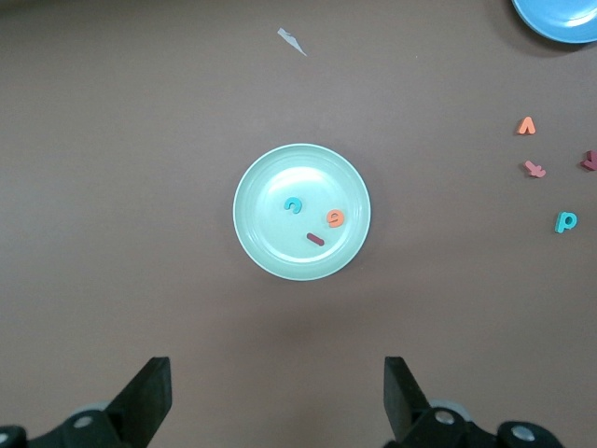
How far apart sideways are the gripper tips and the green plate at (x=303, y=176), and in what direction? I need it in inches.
0.5 inches to the right or so.
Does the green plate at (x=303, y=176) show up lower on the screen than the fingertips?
No.
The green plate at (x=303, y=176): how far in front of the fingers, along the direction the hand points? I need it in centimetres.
Approximately 38.0 centimetres.
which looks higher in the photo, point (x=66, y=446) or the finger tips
In the photo, the finger tips appear higher than point (x=66, y=446).
